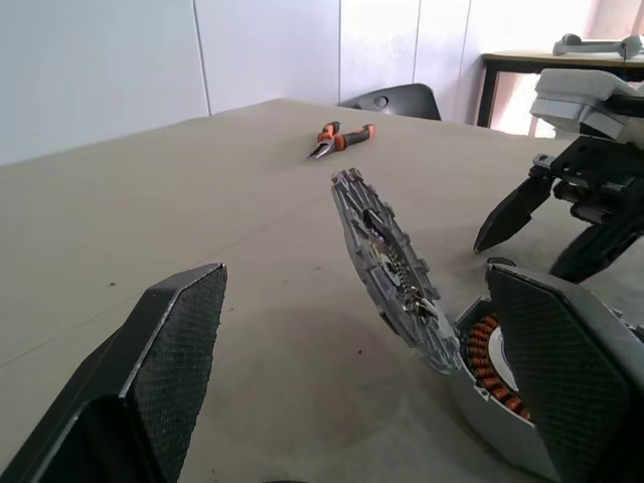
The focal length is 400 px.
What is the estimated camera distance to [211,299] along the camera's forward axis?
3.69 inches

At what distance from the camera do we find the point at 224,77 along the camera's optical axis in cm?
76.4

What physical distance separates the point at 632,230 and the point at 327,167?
0.325 metres

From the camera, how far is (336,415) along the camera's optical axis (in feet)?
0.614

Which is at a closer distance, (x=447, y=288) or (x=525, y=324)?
(x=525, y=324)

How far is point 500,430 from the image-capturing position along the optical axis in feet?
0.517

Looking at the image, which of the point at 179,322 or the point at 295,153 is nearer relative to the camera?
the point at 179,322

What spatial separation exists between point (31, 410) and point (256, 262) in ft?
0.529

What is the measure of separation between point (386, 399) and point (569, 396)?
135 mm

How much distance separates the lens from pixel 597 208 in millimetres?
255

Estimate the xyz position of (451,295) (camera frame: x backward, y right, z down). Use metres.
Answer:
(-0.264, 0.089, 0.035)

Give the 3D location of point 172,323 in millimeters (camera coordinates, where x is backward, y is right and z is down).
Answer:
(-72, -27, 15)

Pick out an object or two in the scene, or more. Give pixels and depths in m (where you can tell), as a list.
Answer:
- housing (487, 376): 0.172 m
- rotor (392, 268)

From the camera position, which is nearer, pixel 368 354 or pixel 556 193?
pixel 368 354

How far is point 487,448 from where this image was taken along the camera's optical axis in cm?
16.9

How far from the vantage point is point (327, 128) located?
0.582m

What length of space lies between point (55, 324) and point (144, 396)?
0.776 ft

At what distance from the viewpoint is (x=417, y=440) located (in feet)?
0.571
